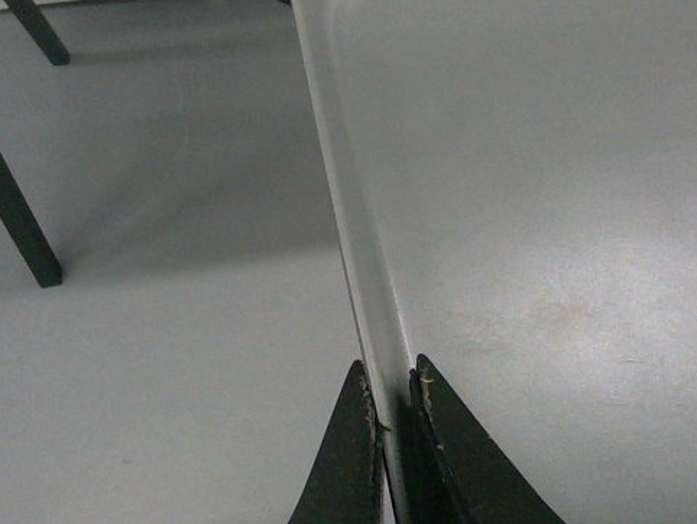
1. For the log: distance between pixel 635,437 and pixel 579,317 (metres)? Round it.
The estimated distance from pixel 579,317 to pixel 635,437 is 0.02 meters.
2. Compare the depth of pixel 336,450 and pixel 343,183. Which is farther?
Of the pair pixel 336,450 and pixel 343,183, the one farther out is pixel 343,183.
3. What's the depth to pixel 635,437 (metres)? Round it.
The depth of pixel 635,437 is 0.10 meters.
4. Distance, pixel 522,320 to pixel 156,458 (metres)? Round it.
In the real scene, pixel 522,320 and pixel 156,458 are separated by 0.88 meters, point to point.
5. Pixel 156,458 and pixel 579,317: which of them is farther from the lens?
Of the two, pixel 156,458 and pixel 579,317, the farther is pixel 156,458.
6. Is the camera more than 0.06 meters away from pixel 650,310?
yes
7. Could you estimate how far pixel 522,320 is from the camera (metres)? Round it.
The z-distance from the camera to pixel 522,320 is 0.11 meters.
